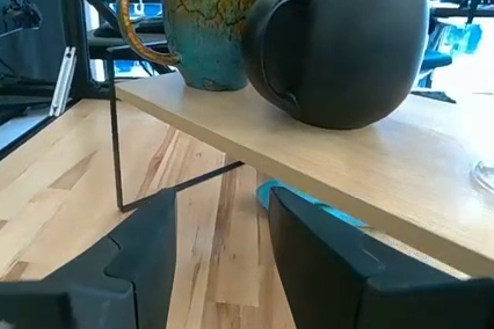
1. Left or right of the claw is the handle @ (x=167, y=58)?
Left.
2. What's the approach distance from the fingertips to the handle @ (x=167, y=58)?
23.7 centimeters.
